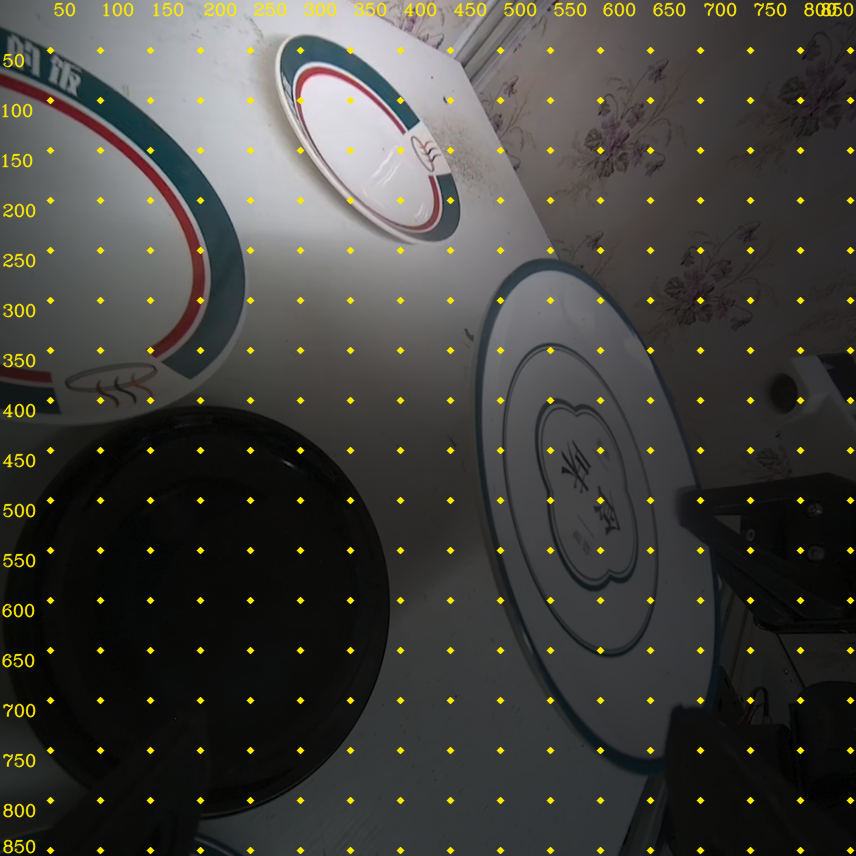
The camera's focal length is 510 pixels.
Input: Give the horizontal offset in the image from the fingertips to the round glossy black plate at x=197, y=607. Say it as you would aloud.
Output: Left four inches
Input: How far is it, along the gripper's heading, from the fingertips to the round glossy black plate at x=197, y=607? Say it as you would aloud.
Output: Four inches
